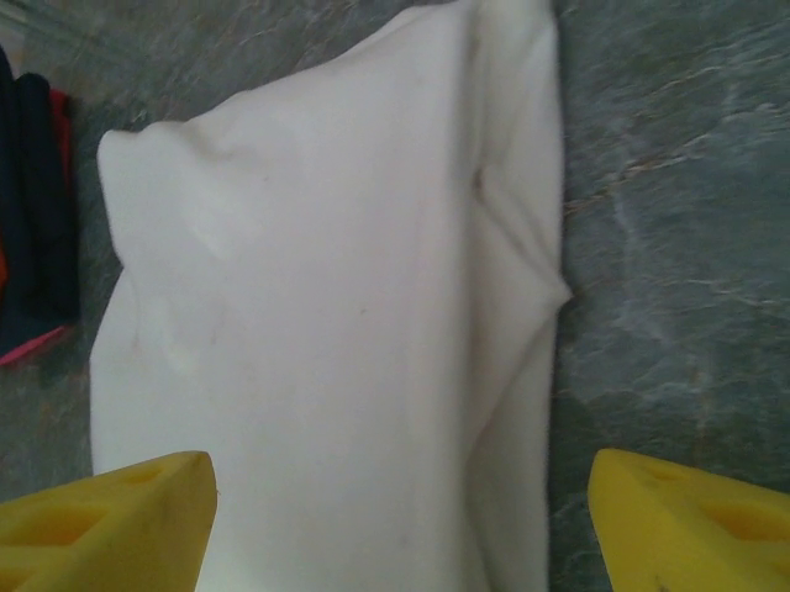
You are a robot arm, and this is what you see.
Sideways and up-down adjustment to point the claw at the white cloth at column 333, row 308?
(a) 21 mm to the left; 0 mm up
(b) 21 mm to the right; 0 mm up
(a) 21 mm to the left; 0 mm up

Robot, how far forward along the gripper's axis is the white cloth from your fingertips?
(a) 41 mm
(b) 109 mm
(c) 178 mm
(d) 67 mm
(d) 67 mm

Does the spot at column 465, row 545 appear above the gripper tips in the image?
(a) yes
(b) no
(b) no

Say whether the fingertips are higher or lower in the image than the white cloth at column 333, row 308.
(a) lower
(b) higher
(a) lower

